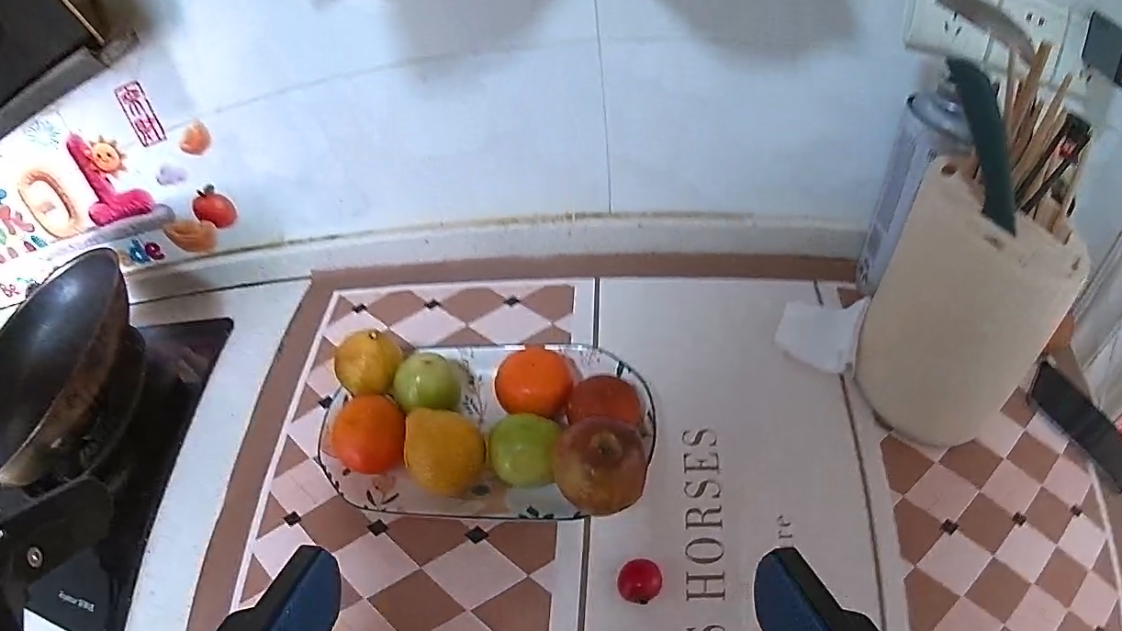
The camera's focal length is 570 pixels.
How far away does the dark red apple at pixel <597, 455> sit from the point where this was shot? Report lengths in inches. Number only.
13.9

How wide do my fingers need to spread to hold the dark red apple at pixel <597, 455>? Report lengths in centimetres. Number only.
5.9

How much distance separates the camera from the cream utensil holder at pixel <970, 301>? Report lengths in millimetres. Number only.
301

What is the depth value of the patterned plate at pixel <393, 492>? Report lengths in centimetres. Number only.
43.7

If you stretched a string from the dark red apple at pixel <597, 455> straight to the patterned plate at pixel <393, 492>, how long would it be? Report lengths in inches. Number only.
7.1

